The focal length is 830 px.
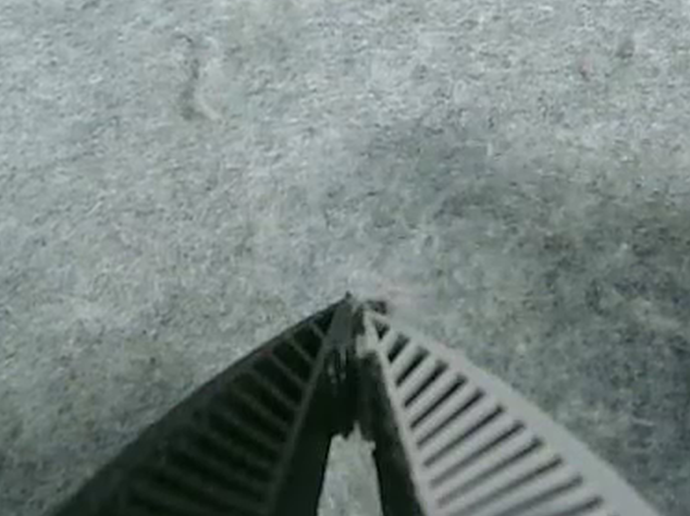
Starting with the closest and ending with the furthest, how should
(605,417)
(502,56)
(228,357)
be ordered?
(605,417) < (228,357) < (502,56)

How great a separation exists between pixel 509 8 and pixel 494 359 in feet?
0.458

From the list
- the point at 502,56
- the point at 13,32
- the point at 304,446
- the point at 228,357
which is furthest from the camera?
the point at 13,32

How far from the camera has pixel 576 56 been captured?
0.883 feet

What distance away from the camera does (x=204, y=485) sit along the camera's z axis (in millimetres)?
94

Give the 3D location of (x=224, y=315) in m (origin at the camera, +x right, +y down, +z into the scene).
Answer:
(-0.032, 0.015, 0.230)

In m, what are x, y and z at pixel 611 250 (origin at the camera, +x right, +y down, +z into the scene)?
(0.073, -0.002, 0.224)

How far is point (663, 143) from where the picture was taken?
243 millimetres

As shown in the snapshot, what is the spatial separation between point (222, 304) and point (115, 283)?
3.3 centimetres

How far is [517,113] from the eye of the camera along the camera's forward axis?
258 mm

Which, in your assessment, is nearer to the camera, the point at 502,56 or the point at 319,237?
the point at 319,237

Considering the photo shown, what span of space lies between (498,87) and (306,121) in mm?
64

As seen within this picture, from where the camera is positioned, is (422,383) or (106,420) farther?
(106,420)

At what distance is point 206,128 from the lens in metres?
0.273

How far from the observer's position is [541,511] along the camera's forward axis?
0.286 feet

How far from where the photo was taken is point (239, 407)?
109 mm

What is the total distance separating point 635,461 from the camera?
0.626ft

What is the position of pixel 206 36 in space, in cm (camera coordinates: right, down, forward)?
(-5.0, -8.0, 30.1)

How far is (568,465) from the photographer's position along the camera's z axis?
94 millimetres

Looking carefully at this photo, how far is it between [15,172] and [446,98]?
0.458 feet

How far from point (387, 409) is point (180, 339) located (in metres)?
0.129

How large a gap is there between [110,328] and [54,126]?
0.087m

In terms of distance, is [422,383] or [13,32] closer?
[422,383]
